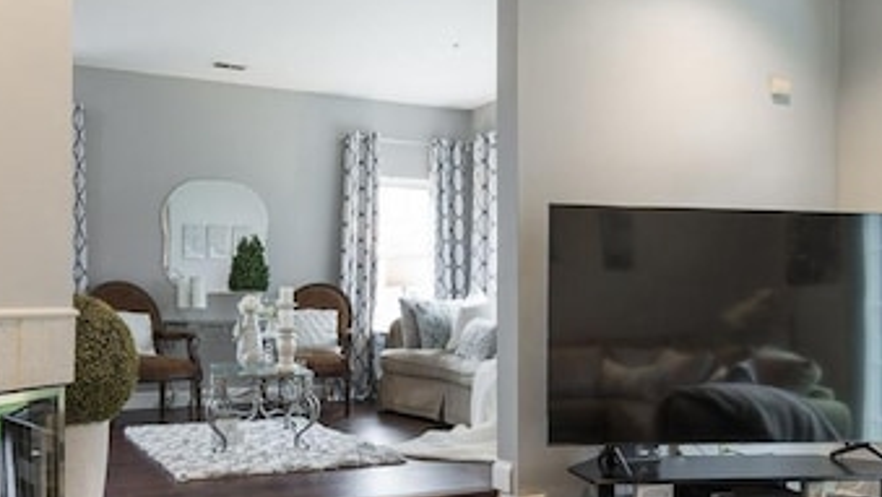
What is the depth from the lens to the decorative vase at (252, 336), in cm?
445.7
